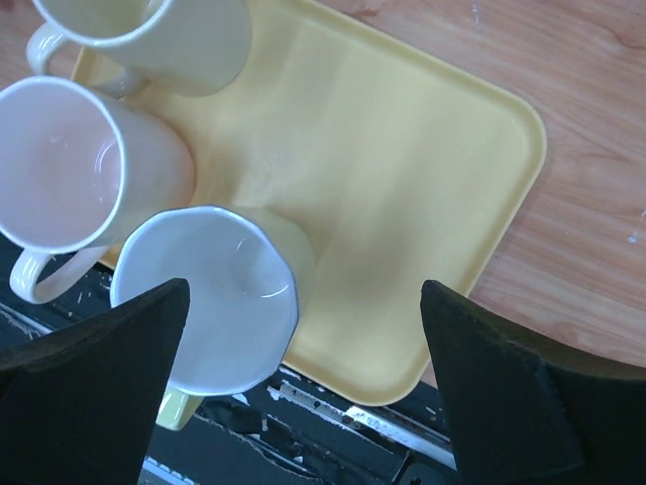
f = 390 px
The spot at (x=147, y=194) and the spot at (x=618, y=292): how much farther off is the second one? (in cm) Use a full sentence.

The camera's distance to the spot at (x=618, y=292) is greater than its distance to the spot at (x=147, y=194) by 3.4 cm.

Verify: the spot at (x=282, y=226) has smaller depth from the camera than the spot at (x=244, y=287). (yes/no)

yes

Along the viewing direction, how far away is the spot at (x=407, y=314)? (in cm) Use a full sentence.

The distance from the camera to the spot at (x=407, y=314) is 26.5 cm.

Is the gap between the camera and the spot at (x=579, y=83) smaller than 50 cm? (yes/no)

yes

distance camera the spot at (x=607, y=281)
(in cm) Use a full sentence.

The camera sees the spot at (x=607, y=281) at a depth of 24.9 cm.

